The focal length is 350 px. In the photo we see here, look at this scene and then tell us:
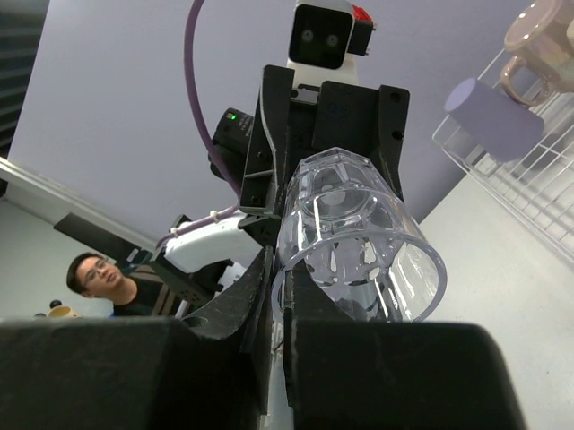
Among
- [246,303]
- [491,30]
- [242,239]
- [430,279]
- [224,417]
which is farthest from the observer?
[491,30]

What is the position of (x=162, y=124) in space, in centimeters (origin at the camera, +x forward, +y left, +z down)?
(73.9, 27.6, -18.8)

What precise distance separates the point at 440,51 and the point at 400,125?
0.54 m

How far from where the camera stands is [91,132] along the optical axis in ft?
2.48

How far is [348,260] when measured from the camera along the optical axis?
0.15 meters

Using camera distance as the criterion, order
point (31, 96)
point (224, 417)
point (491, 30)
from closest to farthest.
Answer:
point (224, 417) → point (491, 30) → point (31, 96)

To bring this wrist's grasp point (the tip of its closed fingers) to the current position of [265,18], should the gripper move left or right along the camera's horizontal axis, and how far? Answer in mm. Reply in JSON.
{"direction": "left", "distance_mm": 48}

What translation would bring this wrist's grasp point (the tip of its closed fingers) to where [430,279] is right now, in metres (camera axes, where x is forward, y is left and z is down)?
(-0.014, -0.058, 0.007)

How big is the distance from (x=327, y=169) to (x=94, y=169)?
799mm

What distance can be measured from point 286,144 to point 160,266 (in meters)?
0.39

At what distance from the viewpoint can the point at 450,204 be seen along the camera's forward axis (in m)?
0.72

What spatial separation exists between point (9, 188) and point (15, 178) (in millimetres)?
2678

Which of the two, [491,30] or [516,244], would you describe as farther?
[491,30]

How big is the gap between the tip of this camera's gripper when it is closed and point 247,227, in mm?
254

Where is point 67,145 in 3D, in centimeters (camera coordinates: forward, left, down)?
(77.7, 50.4, -15.1)

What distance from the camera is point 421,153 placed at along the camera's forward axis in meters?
0.75

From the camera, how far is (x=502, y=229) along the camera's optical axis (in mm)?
560

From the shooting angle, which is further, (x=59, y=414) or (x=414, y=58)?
(x=414, y=58)

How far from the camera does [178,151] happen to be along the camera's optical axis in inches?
30.15

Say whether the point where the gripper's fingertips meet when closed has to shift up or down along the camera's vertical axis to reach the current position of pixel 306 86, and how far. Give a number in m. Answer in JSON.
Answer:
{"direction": "up", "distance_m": 0.110}

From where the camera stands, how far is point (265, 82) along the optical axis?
0.22 meters

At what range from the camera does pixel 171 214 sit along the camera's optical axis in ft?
2.73

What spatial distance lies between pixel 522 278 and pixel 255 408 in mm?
526

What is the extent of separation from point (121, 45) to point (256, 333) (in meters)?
0.77

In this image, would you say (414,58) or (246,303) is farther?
(414,58)

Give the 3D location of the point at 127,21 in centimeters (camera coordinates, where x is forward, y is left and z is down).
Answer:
(65.2, 31.1, -36.0)

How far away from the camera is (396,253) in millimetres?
149
